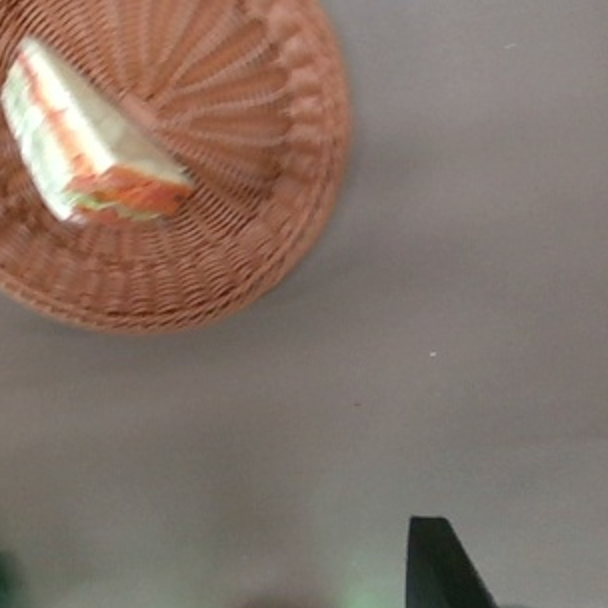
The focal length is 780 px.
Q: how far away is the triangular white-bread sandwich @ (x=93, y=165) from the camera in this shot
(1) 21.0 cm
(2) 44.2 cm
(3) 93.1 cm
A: 2
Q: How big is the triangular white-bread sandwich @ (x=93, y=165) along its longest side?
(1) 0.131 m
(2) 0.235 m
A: 1
